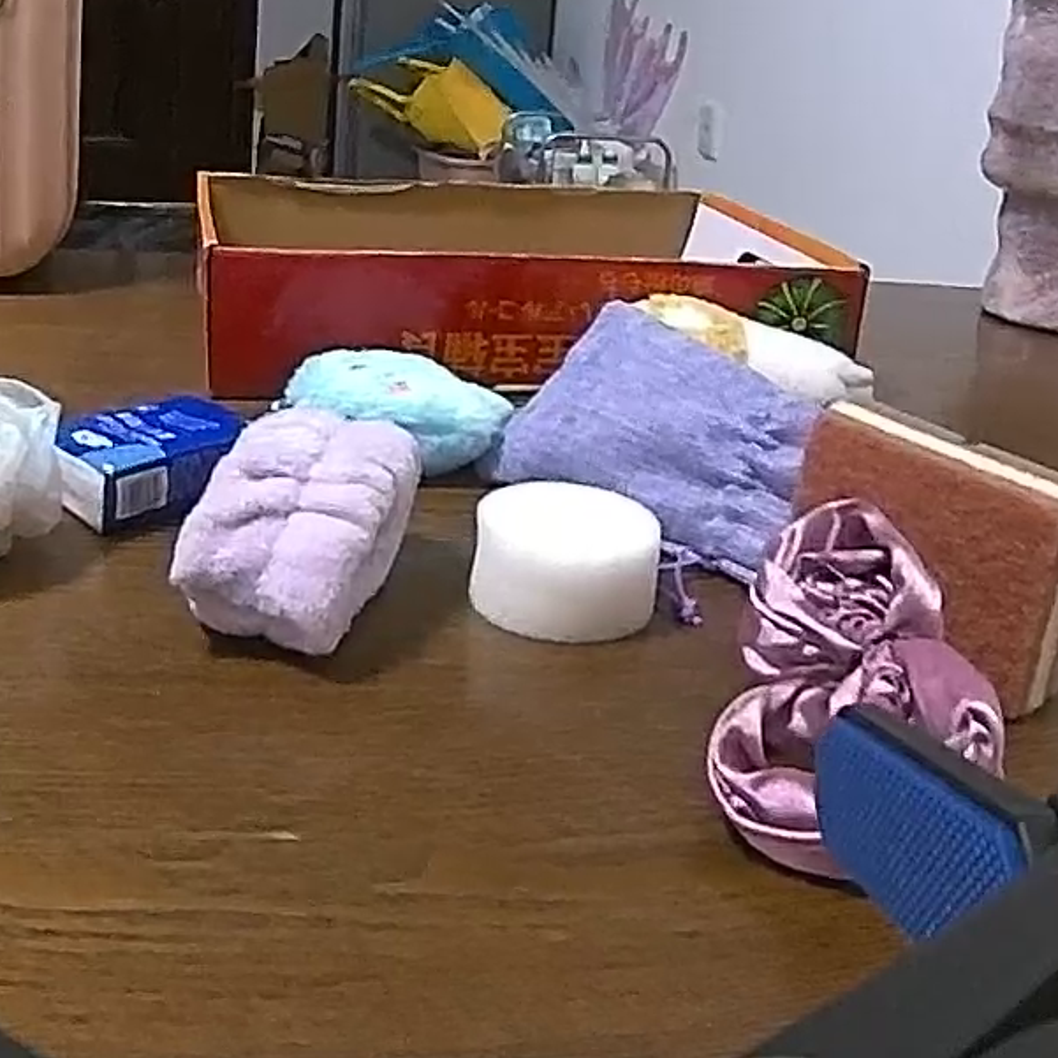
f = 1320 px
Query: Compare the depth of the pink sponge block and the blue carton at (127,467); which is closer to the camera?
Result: That would be the pink sponge block.
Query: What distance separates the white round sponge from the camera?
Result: It's about 0.401 m away.
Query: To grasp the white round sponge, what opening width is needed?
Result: 0.058 m wide.
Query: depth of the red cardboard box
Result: Estimated at 0.608 m.
